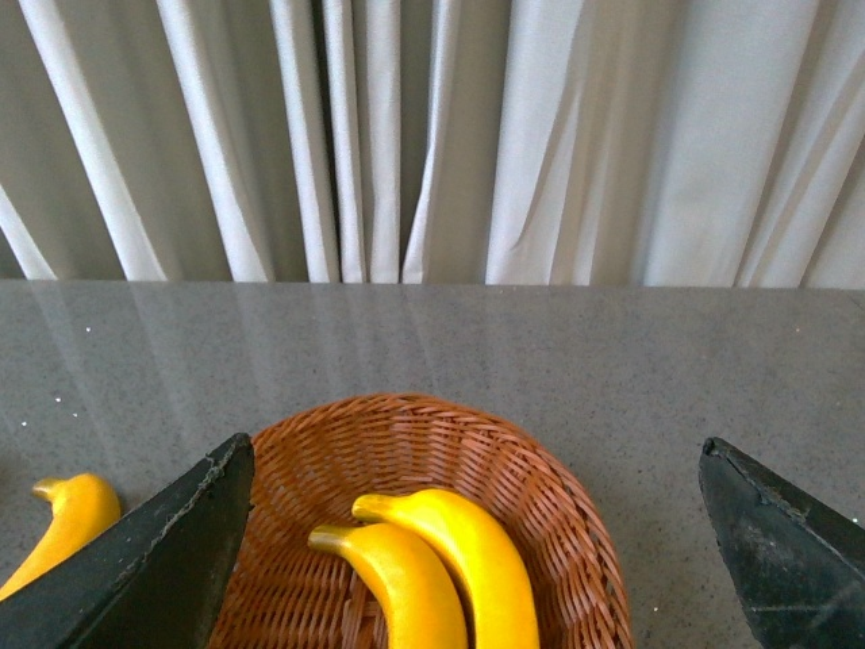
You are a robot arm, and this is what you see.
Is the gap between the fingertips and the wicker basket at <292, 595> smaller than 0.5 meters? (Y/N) Y
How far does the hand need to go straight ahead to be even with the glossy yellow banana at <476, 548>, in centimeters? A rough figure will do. 11 centimeters
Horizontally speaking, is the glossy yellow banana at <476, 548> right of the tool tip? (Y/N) Y
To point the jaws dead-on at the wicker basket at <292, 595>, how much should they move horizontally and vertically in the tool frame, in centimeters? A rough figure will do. left 9 centimeters; down 21 centimeters
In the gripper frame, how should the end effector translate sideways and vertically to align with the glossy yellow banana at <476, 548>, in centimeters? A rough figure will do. right 1 centimeter, down 17 centimeters
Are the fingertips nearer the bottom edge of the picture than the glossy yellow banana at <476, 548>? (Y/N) N
